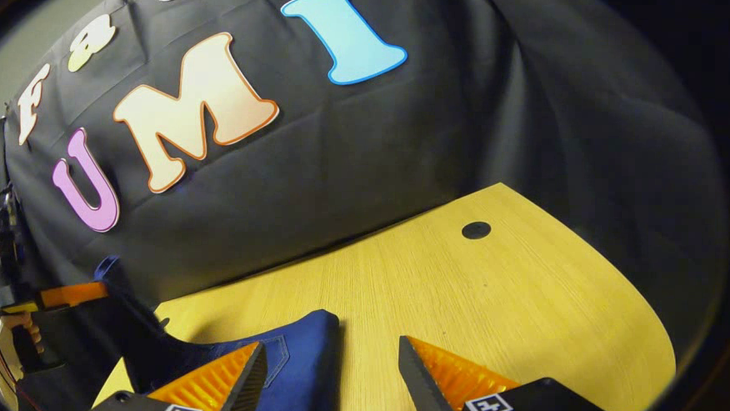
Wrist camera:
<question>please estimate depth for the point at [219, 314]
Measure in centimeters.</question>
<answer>roughly 50.2 centimeters</answer>
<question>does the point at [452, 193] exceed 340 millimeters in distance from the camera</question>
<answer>yep</answer>
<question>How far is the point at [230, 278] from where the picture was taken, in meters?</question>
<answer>roughly 0.637 meters</answer>
